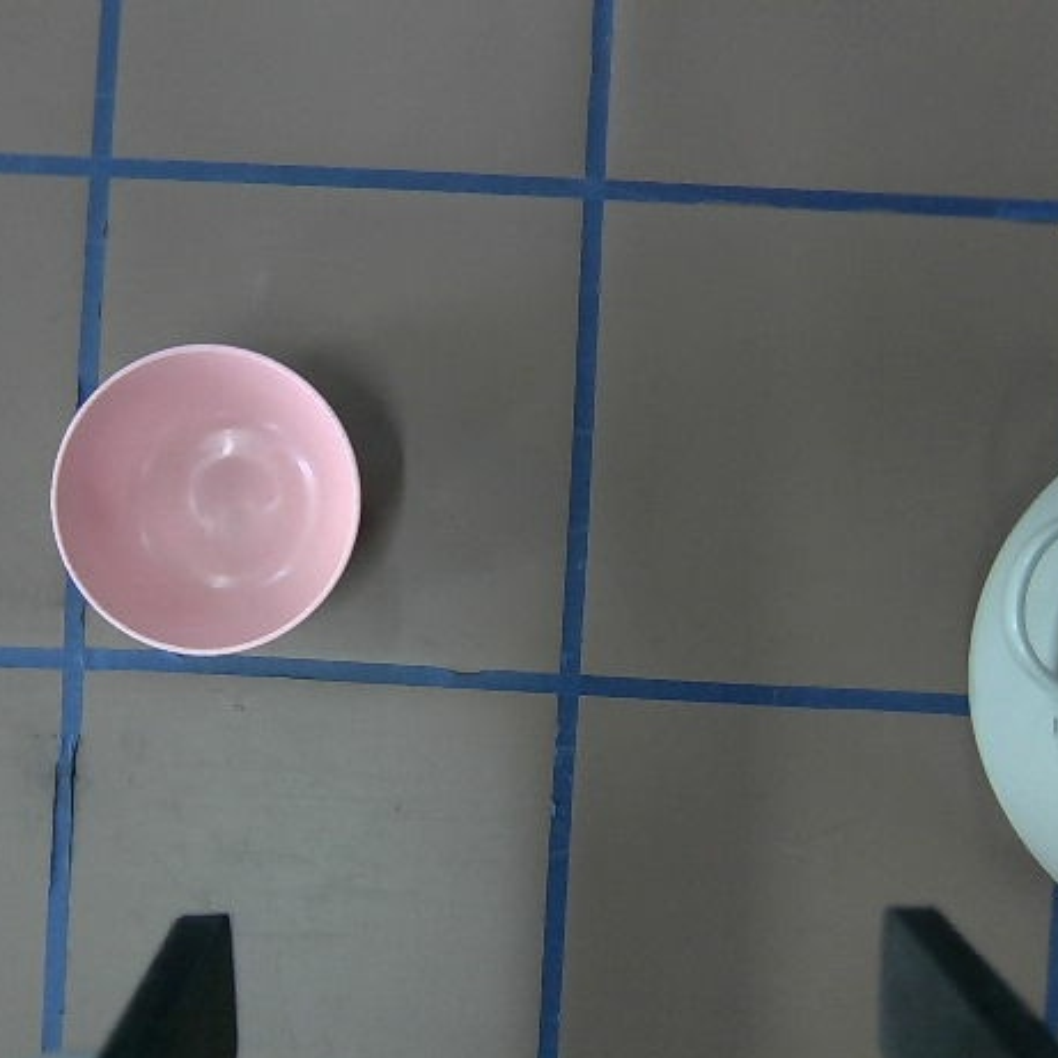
**Question:** What's the pink bowl near (203, 499)'s width?
Options: 0.273 m | 0.134 m
**Answer:** 0.134 m

**Question:** How far into the scene is the pink bowl near (203, 499), counting from the camera?
Options: 0.511 m | 0.250 m
**Answer:** 0.511 m

